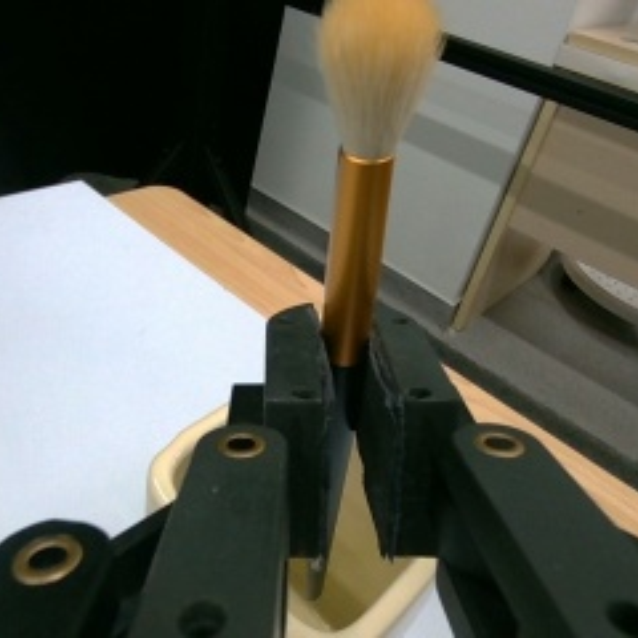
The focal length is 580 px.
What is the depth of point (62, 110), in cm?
114.9
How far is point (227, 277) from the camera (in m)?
0.480
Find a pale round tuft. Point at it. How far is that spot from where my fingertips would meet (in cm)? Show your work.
Where the fingertips would meet: pixel (334, 352), depth ≈ 11.2 cm
Pale round tuft: pixel (381, 41), depth ≈ 7.2 cm
Ahead = object depth − fingertip depth = 7.2 − 11.2 = -4.0 cm
Right of the fingertips ≈ 0.3 cm
Down from the fingertips ≈ -4.1 cm
Total distance = √(ahead² + right² + down²) = √((-4.0)² + 0.3² + (-4.1)²) = 5.7 cm
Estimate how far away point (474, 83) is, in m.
1.266
